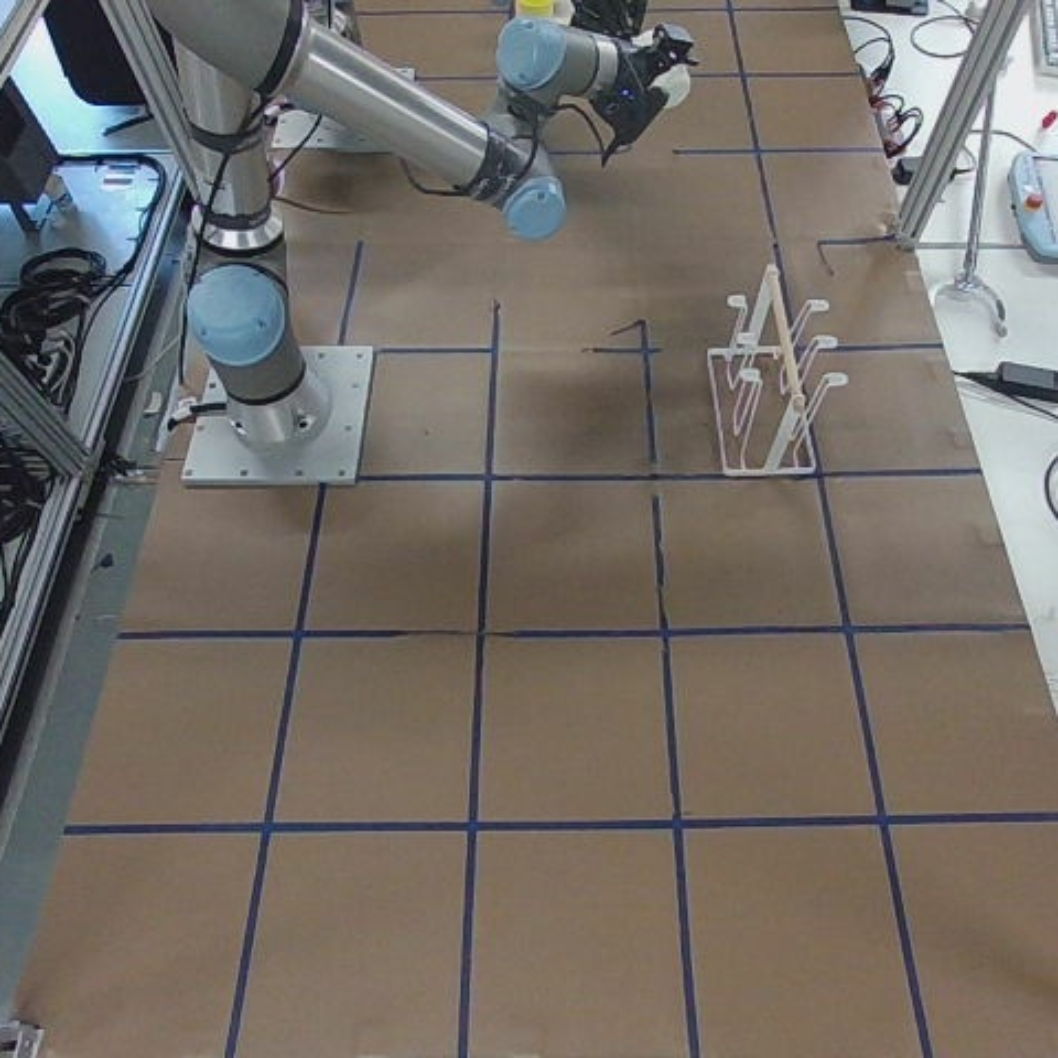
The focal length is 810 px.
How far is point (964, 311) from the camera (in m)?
1.429
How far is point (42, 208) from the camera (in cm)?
238.9
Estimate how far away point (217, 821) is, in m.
0.949
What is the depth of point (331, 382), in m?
1.221
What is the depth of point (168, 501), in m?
1.160
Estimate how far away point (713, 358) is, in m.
1.281
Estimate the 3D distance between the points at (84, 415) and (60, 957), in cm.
153.3
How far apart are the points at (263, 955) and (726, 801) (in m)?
0.540
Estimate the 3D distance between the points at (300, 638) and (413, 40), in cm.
133.5
